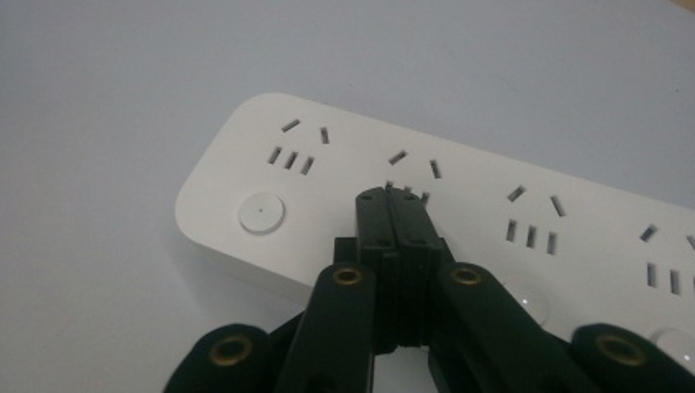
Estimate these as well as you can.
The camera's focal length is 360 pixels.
more distant: point column 499, row 146 or point column 204, row 315: point column 499, row 146
farthest of the strip at column 246, row 156 and point column 558, row 64: point column 558, row 64
distance from camera to the round button at column 261, row 213 (cm): 11.6
farther from viewpoint point column 186, row 318 vs point column 558, row 92: point column 558, row 92
estimated depth of point column 525, row 346 (cm): 5.2
real distance the strip at column 246, row 156 to the round button at column 261, row 213 (cm): 2.5
